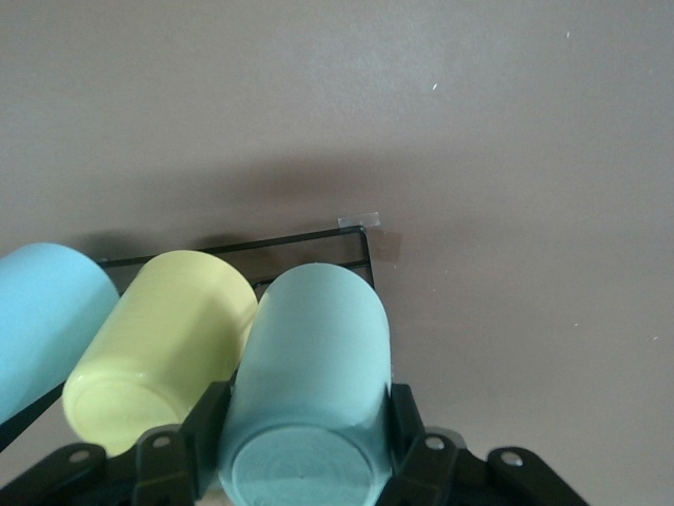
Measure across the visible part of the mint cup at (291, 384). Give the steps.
Physical span: about 5.5 cm
Edges: (234, 384), (391, 384)
Span in the image = 391 - 234 = 157 px
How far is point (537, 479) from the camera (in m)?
0.097
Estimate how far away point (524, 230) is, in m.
0.300
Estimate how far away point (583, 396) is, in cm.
34.8
